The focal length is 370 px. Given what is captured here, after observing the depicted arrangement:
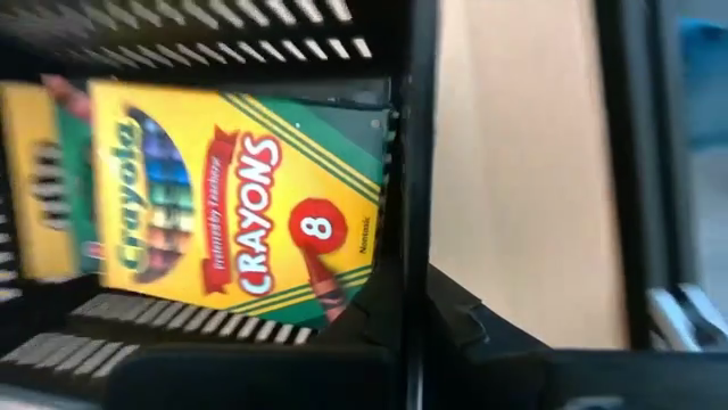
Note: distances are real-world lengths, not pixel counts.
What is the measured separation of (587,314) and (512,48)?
0.113 meters

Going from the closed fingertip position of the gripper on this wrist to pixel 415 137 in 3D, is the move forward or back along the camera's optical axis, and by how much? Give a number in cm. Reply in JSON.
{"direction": "back", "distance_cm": 3.0}

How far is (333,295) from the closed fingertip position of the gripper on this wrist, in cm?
2.7

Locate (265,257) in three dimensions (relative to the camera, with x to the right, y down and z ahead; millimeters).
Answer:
(-35, 17, 125)

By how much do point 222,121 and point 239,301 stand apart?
6.2cm

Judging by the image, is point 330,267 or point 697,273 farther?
point 697,273

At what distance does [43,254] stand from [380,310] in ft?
0.501

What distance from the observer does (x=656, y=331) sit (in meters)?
0.145

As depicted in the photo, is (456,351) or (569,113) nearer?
(456,351)

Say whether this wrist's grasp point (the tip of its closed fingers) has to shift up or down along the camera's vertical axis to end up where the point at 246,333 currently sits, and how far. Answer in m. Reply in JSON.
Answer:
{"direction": "down", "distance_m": 0.024}

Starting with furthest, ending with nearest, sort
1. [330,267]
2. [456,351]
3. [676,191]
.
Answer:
[676,191], [330,267], [456,351]

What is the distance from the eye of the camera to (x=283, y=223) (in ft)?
0.401

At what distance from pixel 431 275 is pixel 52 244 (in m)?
0.153

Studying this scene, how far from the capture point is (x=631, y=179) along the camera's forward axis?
0.479 feet

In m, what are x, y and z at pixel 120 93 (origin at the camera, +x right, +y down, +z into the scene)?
(-0.086, -0.040, 0.127)

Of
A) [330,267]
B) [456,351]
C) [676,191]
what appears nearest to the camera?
[456,351]

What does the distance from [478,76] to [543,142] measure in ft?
0.121

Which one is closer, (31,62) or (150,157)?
(150,157)

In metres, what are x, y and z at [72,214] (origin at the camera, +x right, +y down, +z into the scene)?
(-0.117, 0.002, 0.144)

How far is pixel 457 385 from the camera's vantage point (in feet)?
0.200

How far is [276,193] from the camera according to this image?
121 millimetres

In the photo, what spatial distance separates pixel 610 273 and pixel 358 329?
13.6cm

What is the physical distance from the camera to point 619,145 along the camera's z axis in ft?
0.477

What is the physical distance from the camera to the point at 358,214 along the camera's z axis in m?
0.118

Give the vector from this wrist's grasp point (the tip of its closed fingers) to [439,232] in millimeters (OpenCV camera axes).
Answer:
(19, -9, 41)

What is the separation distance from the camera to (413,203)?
3.20 inches

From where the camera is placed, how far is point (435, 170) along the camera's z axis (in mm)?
148
